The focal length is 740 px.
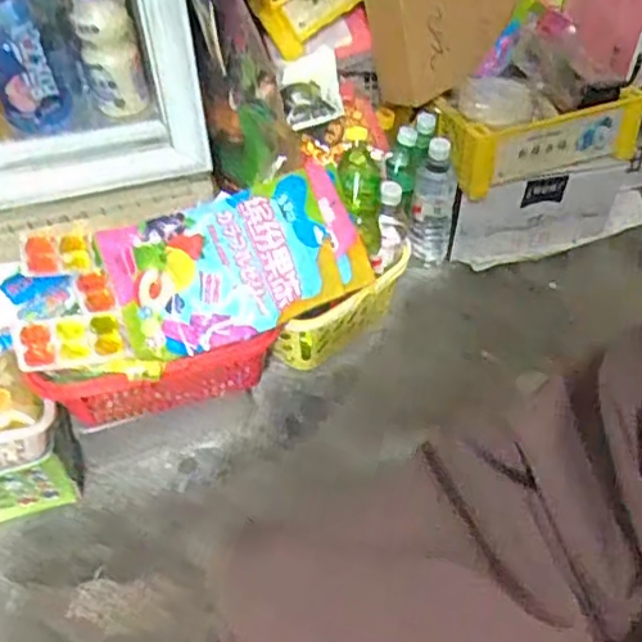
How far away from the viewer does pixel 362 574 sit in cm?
93.5

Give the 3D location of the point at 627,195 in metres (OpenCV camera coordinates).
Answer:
(0.516, -0.211, 1.225)

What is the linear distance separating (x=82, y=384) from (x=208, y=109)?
0.322 metres

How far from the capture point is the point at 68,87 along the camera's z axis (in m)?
0.903

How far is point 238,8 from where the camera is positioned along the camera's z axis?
0.760 metres

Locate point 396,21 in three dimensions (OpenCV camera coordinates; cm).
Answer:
(10.7, -42.0, 106.3)

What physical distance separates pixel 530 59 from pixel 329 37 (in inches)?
12.61

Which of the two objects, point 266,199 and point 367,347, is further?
point 367,347

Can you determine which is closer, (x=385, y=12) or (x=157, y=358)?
(x=157, y=358)

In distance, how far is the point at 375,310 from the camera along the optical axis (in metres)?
1.044

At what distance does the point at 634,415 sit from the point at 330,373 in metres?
0.809

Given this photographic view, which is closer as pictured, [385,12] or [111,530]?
[111,530]

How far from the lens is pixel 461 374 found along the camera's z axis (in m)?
1.102

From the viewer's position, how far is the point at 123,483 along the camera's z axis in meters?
0.927

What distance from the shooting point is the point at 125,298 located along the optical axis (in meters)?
0.841

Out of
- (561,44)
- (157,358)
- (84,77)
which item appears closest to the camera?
(157,358)

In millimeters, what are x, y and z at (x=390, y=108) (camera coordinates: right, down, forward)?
(98, -292, 1039)

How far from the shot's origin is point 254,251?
836 millimetres

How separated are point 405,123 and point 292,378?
1.269 ft

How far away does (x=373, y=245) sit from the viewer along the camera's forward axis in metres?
1.002

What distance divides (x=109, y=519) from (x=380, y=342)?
430mm

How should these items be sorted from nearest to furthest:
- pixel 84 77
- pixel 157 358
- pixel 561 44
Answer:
pixel 157 358
pixel 84 77
pixel 561 44

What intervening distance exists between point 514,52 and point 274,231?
1.623 ft
